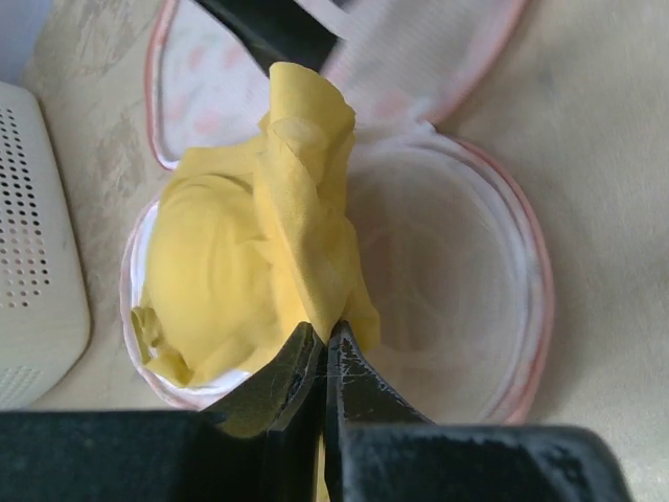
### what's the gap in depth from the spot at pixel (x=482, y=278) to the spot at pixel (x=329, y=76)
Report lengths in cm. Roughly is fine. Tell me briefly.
6 cm, approximately.

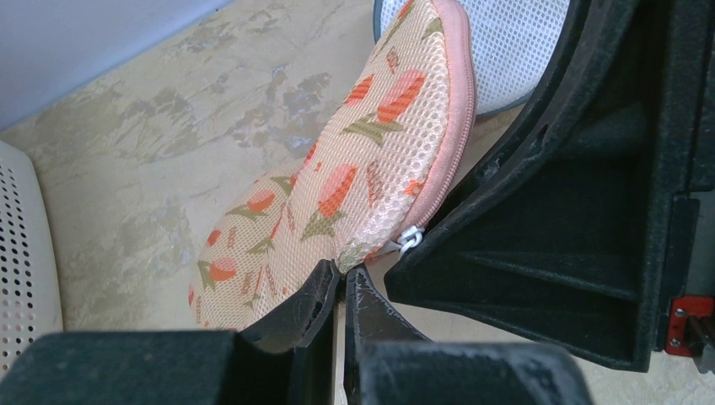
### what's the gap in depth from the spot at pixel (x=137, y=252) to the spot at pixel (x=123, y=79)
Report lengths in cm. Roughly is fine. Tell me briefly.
9 cm, approximately.

